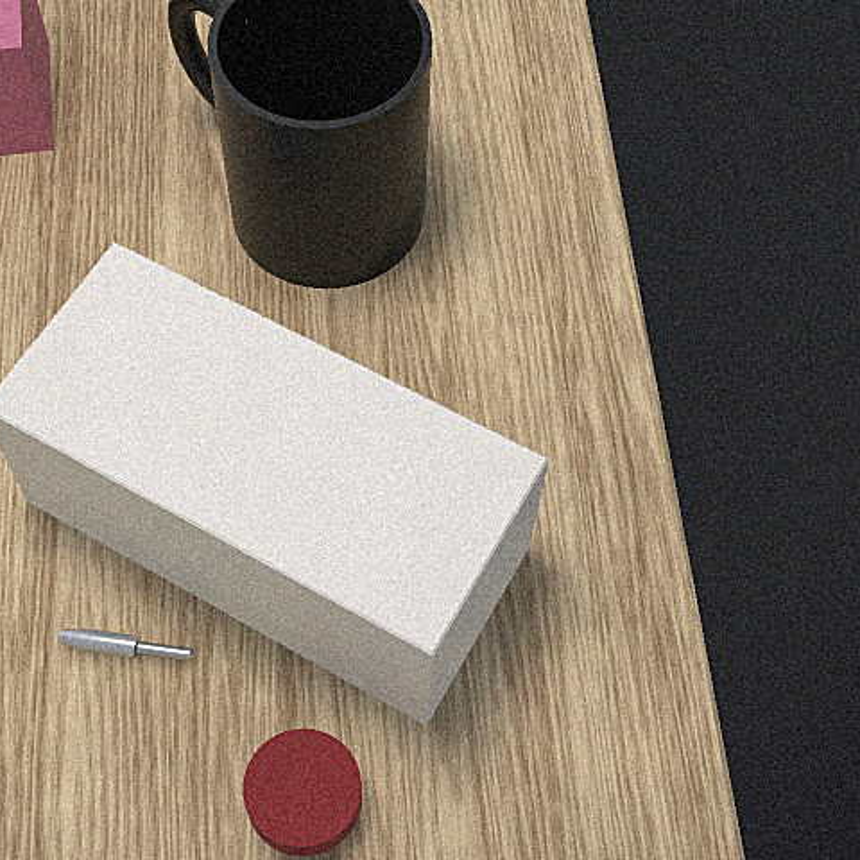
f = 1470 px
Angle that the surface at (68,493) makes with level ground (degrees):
90°
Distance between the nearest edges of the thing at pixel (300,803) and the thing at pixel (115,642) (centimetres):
3.8 cm
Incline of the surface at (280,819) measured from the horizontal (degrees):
0°
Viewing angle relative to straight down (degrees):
28°
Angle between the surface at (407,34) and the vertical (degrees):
0°
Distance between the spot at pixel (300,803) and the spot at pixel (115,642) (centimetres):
7.9 cm
